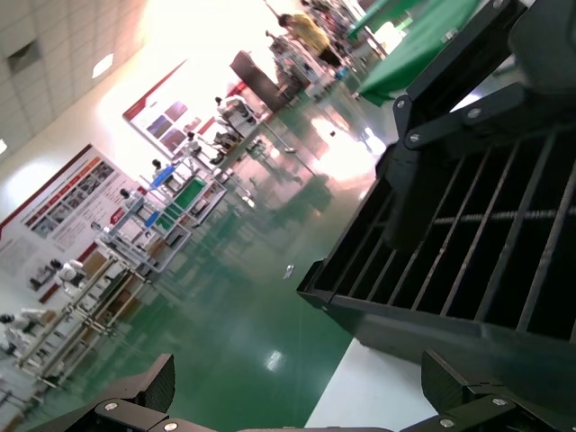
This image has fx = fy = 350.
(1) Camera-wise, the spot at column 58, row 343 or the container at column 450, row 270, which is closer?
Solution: container at column 450, row 270
